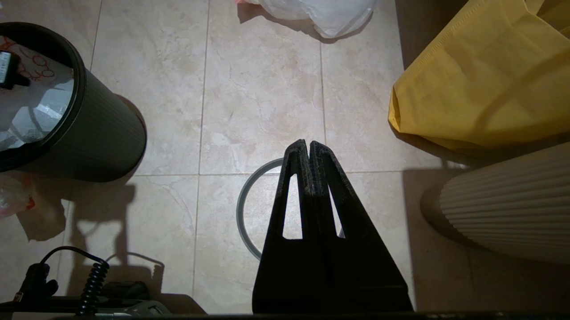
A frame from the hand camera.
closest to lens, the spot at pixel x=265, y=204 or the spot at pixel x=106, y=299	The spot at pixel x=106, y=299
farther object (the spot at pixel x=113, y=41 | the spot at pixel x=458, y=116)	The spot at pixel x=113, y=41
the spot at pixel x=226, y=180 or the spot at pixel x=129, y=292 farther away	The spot at pixel x=226, y=180
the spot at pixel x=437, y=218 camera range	60cm
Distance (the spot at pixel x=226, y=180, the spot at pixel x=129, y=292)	30cm
